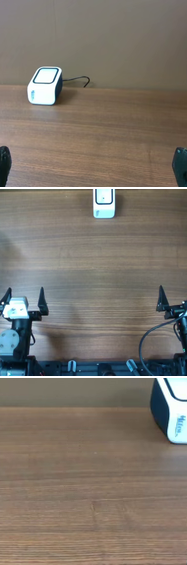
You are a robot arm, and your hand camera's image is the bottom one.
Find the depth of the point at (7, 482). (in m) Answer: Around 0.396 metres.
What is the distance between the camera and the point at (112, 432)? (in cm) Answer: 54.0 centimetres.
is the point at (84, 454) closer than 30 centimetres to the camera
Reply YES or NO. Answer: NO
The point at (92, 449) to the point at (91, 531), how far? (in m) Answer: Just about 0.170 metres.
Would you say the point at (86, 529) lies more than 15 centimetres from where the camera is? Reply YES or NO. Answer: YES
